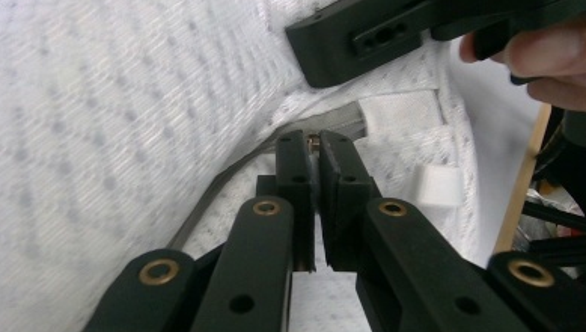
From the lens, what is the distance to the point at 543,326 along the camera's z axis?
50 millimetres

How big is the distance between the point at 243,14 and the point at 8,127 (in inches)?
3.49

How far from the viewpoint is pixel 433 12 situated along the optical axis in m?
0.11

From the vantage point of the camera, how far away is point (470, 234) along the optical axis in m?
0.16

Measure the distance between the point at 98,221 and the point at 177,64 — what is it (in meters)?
0.06

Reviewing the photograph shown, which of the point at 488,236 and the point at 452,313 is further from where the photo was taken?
the point at 488,236

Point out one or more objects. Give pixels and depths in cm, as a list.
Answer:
- grey zipper (210, 195): 10.9 cm

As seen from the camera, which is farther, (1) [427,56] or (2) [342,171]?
(1) [427,56]

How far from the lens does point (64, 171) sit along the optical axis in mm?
94

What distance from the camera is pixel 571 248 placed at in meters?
1.18

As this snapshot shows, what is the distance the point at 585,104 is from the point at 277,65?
0.443 ft

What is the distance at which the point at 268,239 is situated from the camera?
2.59 inches

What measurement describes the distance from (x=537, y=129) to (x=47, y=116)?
31.0 centimetres

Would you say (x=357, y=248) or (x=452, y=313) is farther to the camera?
(x=357, y=248)

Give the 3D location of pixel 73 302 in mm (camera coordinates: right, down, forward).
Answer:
(-59, 37, 86)

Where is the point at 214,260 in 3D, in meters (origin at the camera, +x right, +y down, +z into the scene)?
(-0.017, 0.020, 0.070)

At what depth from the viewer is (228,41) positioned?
0.13 metres

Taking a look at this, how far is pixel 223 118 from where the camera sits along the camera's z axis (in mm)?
120
